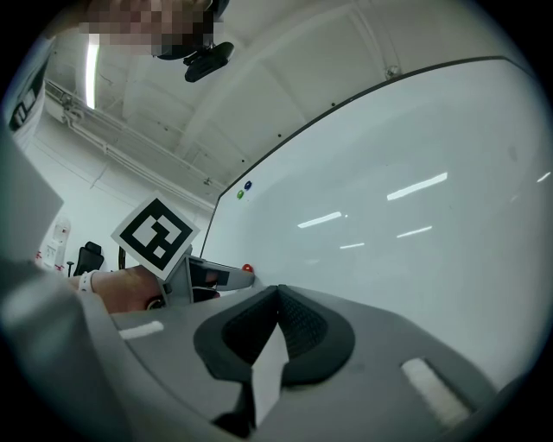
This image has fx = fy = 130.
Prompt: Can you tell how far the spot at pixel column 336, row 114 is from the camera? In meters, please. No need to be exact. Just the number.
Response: 0.23

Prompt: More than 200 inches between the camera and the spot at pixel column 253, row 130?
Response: no

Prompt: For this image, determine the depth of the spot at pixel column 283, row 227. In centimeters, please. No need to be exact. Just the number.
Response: 21

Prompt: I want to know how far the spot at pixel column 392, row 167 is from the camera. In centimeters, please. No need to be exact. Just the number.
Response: 11

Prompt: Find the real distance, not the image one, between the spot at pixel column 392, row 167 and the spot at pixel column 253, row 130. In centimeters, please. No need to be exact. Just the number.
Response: 264

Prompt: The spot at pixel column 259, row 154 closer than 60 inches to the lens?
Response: no

